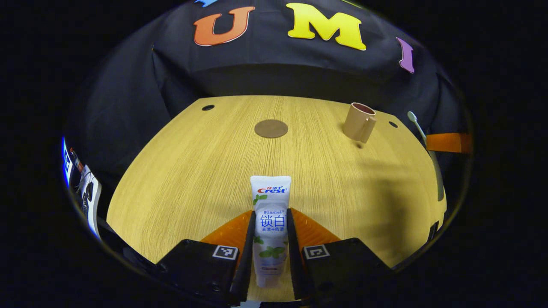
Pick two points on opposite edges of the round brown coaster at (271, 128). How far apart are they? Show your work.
True size ≈ 9.5 cm
Edges: (254, 128), (287, 128)
Size in pixels = 287 - 254 = 33 px
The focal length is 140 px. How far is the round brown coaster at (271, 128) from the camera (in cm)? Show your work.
Distance from the camera = focal length · true size / size in pixels = 140 · 9.5 / 33 = 40.3 cm
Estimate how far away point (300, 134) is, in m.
0.365
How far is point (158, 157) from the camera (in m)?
0.296
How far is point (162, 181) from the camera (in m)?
0.243
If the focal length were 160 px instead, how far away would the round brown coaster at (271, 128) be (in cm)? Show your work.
Distance from the camera = focal length · true size / size in pixels = 160 · 9.5 / 33 = 46.1 cm
